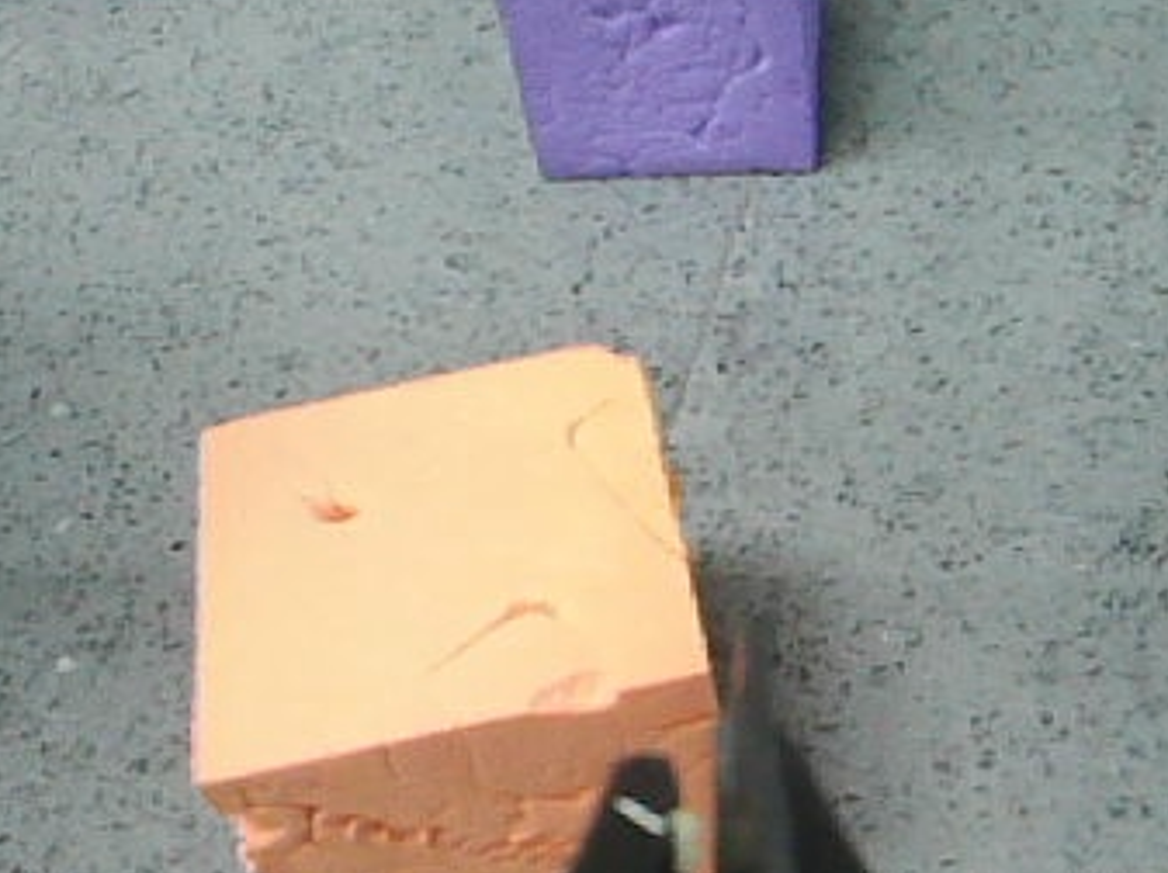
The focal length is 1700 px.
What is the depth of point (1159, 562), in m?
0.280
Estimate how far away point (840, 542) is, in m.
0.290
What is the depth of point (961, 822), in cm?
25.3
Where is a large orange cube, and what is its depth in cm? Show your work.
Pixel: (448, 594)
Endpoints: (195, 725), (699, 616)
Span in pixels = √((699 - 195)² + (725 - 616)²) = 516 px
Actual span ≈ 6.3 cm
Distance from the camera = focal length × actual span / span in pixels = 1700 × 6.3 / 516 = 20.8 cm
